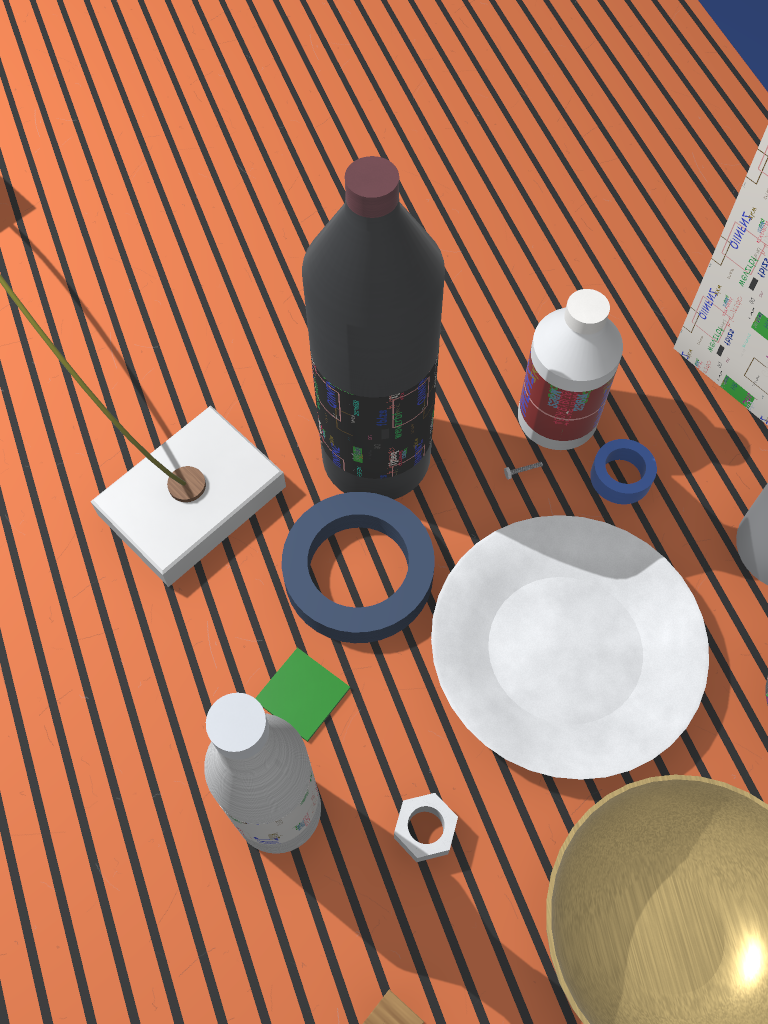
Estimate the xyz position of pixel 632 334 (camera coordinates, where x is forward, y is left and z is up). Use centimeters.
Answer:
(91.2, -21.4, 15.3)

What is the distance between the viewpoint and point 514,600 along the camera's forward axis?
800 mm

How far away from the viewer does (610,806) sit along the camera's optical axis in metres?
0.685

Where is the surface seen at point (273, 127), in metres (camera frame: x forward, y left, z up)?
(1.018, 0.106, 0.369)

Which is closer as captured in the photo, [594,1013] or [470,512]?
[594,1013]

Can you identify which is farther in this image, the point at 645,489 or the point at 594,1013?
the point at 645,489

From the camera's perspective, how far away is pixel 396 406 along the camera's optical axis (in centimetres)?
71.7

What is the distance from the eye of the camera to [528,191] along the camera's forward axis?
982 mm

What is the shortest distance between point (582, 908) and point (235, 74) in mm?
826

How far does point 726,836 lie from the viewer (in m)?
0.702

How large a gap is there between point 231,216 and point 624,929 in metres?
0.678

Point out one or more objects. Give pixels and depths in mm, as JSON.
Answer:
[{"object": "bottle", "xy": [374, 335], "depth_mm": 639}]

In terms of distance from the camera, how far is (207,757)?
60.7cm

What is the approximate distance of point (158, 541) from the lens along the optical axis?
79.6 centimetres

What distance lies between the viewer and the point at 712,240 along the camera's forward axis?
0.957 meters

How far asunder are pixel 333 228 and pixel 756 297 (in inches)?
13.83

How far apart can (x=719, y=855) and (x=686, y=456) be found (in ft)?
1.030

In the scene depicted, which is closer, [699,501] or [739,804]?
[739,804]
